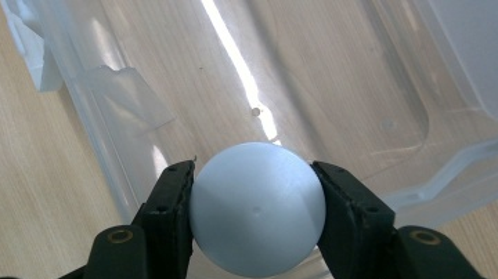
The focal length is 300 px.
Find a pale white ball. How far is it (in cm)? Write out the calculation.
Location: (257, 195)
Opposite edges: (190, 209), (324, 209)
Span in the image = 324 - 190 = 134 px
Actual span ≈ 3.9 cm
Distance from the camera = focal length · actual span / span in the image = 300 · 3.9 / 134 = 8.7 cm
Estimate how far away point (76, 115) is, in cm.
20.9
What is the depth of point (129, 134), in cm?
20.7
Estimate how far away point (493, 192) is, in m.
0.202
